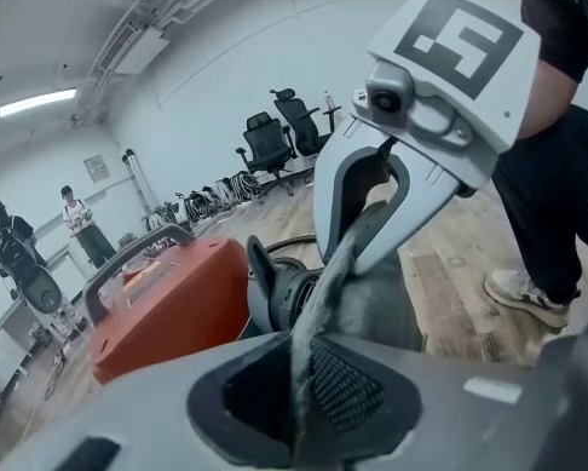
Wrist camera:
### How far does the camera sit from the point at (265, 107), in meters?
Around 2.173 m

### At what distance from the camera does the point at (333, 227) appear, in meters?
Around 0.134 m

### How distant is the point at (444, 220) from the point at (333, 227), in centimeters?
Around 86.1 cm

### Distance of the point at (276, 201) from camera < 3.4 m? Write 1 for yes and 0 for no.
1

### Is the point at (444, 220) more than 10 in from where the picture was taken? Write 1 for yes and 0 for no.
1

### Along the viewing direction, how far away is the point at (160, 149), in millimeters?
Around 2834 mm

